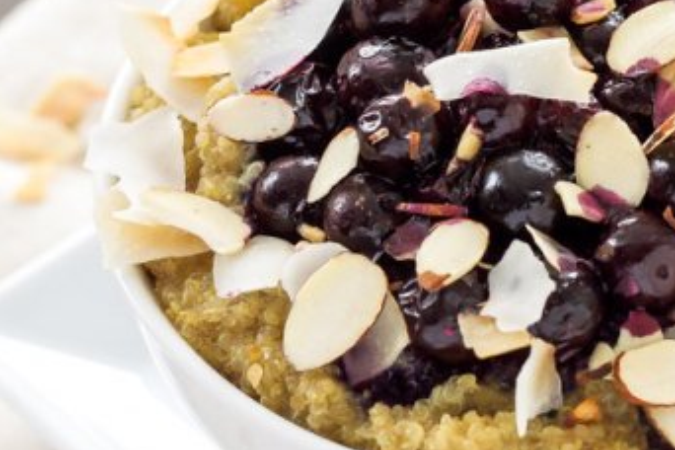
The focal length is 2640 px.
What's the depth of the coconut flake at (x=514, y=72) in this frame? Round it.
0.38 metres
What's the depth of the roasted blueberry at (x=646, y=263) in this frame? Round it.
0.37 metres
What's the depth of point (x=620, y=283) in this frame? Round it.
0.37 metres
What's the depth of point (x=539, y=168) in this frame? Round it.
0.38 metres
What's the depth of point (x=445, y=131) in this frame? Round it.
0.39 metres
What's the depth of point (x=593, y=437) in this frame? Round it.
0.37 metres
